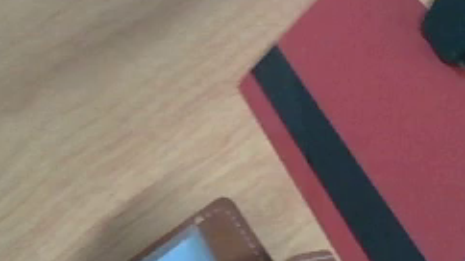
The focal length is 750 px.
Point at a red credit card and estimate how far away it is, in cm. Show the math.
Pixel: (410, 131)
Endpoints: (309, 210), (455, 70)
Size in the image = √((455 - 309)² + (210 - 70)²) = 202 px
Actual size ≈ 4.8 cm
Distance from the camera = focal length · actual size / size in the image = 750 · 4.8 / 202 = 17.8 cm
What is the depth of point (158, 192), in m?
0.302
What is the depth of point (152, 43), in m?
0.336
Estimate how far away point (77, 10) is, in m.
0.328
